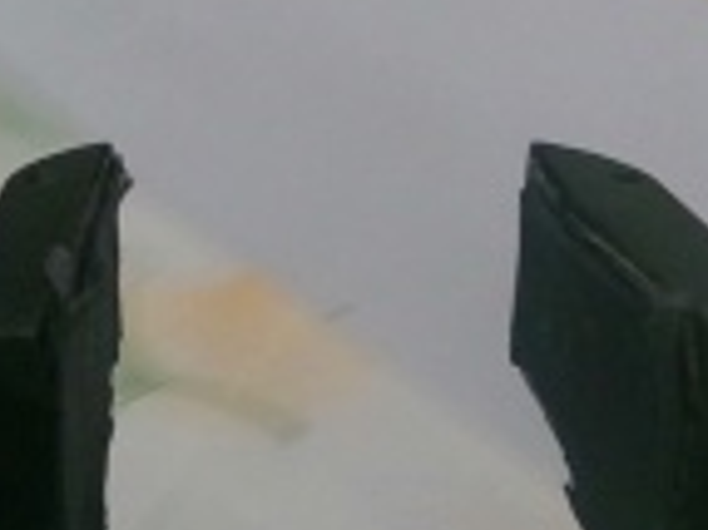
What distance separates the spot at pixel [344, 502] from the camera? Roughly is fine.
21 centimeters

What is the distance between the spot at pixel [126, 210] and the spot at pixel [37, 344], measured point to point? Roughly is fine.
17 centimeters

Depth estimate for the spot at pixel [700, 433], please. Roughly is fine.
8 centimeters

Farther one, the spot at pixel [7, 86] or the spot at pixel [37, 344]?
the spot at pixel [7, 86]

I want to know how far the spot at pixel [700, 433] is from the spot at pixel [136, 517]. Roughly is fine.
15 centimeters

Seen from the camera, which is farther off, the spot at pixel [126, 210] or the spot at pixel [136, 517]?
the spot at pixel [126, 210]

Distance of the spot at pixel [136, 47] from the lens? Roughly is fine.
27 centimeters

